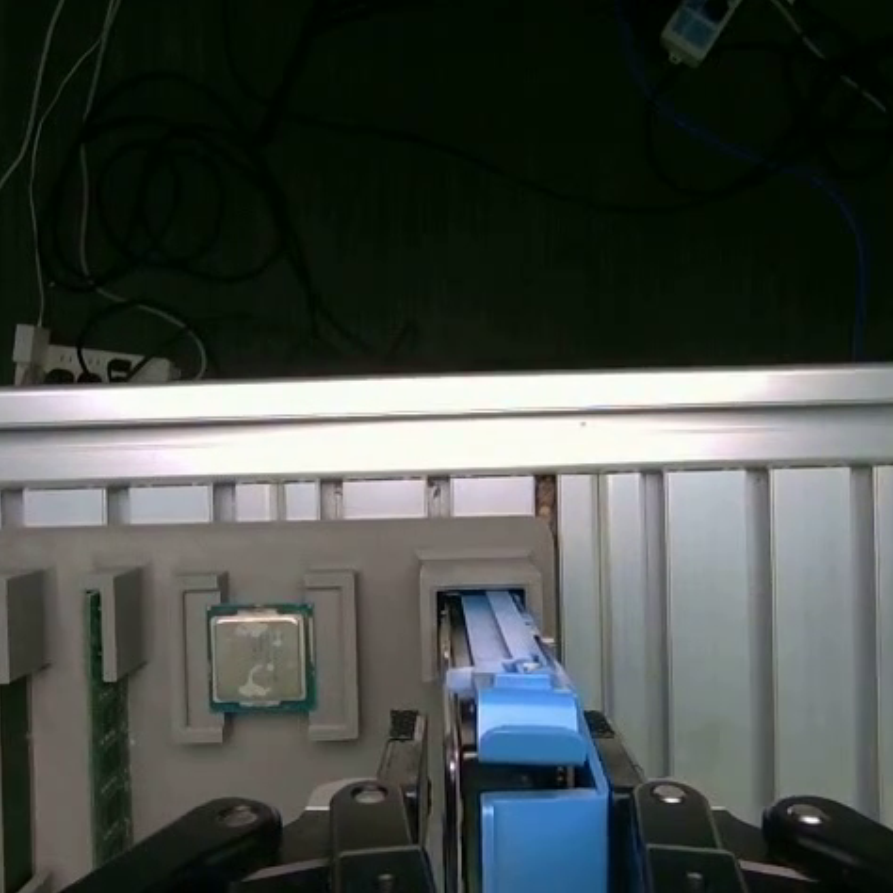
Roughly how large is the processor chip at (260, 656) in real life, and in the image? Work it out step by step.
True size ≈ 3.7 cm
Opposite edges: (260, 605), (260, 711)
Size in the image = 711 - 605 = 106 px
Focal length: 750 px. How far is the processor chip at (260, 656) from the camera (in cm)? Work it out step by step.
Distance from the camera = focal length * true size / size in the image = 750 * 3.7 / 106 = 26.2 cm
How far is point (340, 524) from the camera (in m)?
0.270
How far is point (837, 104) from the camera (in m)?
1.120
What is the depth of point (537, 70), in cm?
111.1
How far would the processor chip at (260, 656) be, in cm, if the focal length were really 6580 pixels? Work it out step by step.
Distance from the camera = focal length * true size / size in the image = 6580 * 3.7 / 106 = 229.7 cm
